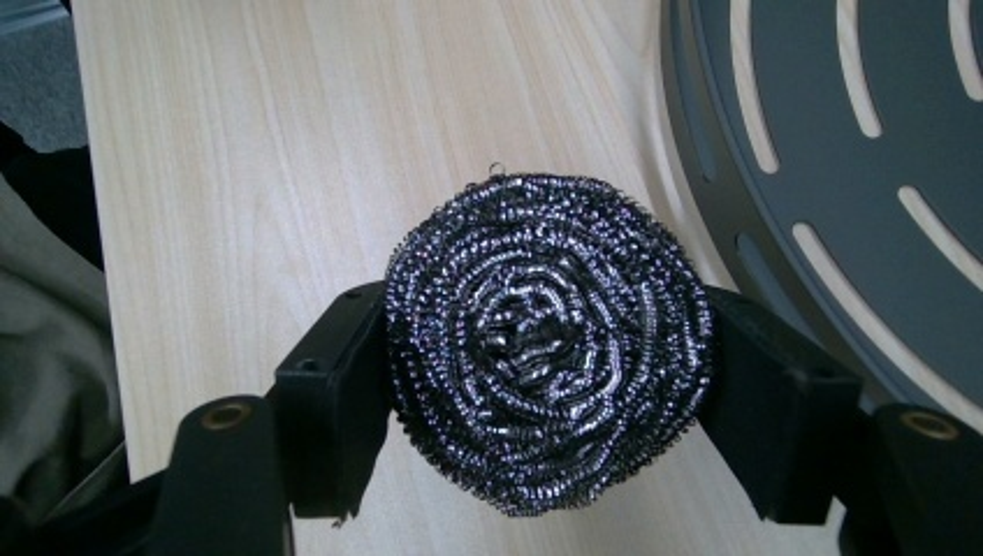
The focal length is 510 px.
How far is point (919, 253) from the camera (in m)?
0.18
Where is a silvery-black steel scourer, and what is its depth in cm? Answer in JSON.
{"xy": [550, 318], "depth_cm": 7.2}
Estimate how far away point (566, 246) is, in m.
0.07
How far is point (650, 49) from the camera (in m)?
0.20
